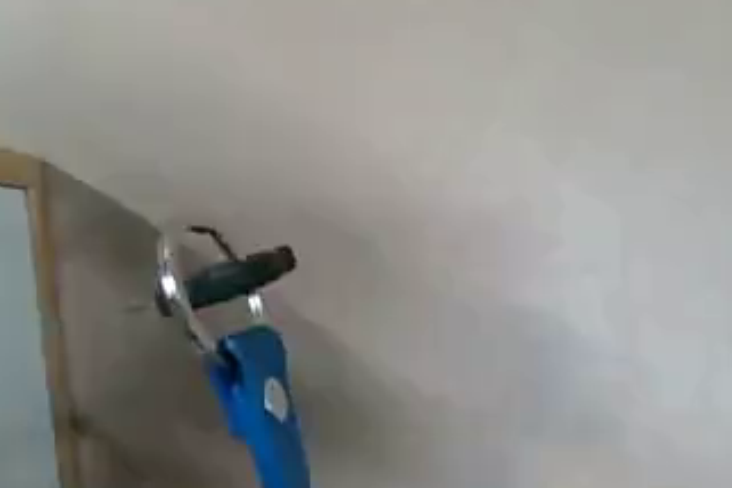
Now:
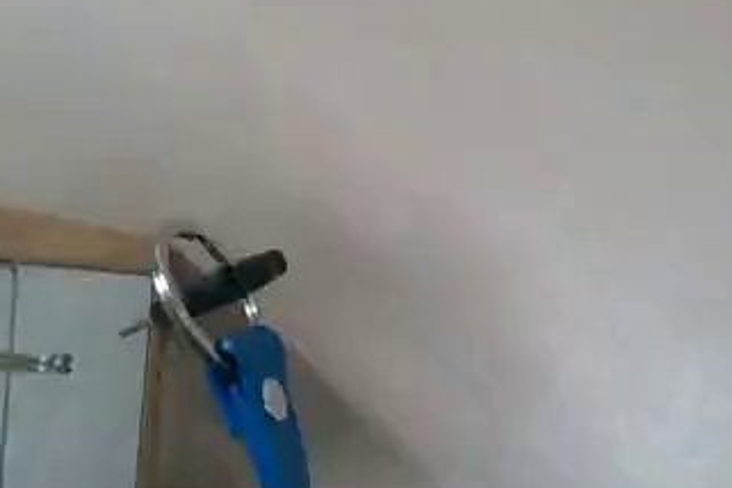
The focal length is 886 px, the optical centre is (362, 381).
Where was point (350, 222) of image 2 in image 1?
[207, 97]
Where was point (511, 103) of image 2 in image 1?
out of view
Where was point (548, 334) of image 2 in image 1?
[420, 174]
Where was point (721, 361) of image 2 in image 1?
[596, 170]
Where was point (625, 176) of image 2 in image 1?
[469, 1]
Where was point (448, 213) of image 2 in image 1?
[301, 70]
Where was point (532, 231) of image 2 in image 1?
[386, 73]
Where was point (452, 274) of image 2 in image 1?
[316, 131]
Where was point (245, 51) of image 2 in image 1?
out of view
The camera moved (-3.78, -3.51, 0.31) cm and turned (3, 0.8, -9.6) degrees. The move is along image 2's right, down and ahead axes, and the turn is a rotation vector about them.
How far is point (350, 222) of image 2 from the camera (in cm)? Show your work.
Match in image 1: (207, 97)
Lens distortion: small
Corrected for the turn = (207, 97) rotated by (-3, -0.8, 9.6) degrees = (242, 124)
Shift in x = 242 − 350 = -108 px
Pixels from centre = 242 − 362 = -120 px
Depth = (focal length × move right − pixels from centre × move ahead) / shift = (886 × (-3.78) − (-120) × 0.31) / (-108) = (-3349.08 − (-37.2)) / (-108) = -3311.88 / (-108) = 30.7 cm
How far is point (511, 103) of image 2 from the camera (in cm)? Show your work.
Match in image 1: out of view, so can't triangulate
Depth ≈ 29.6 cm
